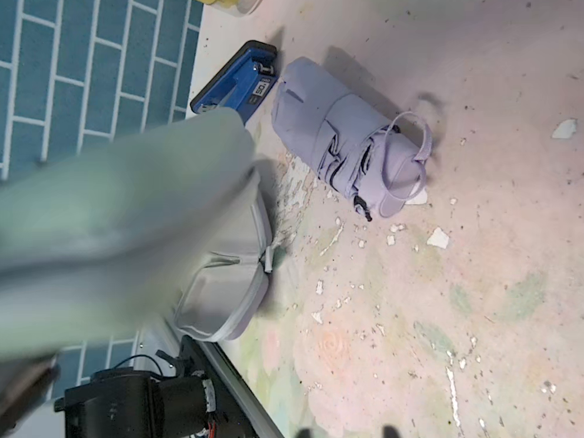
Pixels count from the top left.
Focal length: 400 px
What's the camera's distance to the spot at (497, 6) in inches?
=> 9.1in
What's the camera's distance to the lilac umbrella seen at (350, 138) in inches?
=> 11.1in
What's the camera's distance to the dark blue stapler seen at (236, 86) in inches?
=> 17.7in
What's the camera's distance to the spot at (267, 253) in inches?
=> 16.1in
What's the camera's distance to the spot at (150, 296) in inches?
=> 3.3in
